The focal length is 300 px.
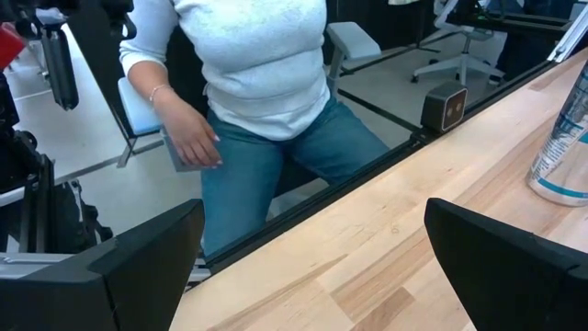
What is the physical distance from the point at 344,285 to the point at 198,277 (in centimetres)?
11.6

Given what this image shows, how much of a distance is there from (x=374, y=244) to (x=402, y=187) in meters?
0.078

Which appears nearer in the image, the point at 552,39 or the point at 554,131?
the point at 554,131

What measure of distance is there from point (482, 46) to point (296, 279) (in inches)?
108.35

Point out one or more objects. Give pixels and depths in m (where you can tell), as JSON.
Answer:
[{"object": "cans", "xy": [562, 158], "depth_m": 0.249}, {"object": "person", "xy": [258, 84]}]

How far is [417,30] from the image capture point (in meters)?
2.702

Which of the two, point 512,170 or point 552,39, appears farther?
point 552,39

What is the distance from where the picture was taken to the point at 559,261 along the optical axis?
6.2cm

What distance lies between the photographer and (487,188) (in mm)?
290

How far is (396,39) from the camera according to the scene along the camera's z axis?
2.656 m

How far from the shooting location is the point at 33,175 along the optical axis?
0.343 meters

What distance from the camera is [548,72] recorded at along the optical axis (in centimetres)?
47.2

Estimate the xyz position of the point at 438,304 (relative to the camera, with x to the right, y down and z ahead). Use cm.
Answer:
(10.2, 9.8, 20.9)

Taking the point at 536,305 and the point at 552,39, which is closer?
the point at 536,305

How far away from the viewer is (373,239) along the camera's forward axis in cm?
25.7

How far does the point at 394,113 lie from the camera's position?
6.151 ft

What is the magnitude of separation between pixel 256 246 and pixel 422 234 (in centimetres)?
14.4

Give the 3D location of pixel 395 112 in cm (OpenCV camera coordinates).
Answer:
(63.8, -33.6, 188.2)
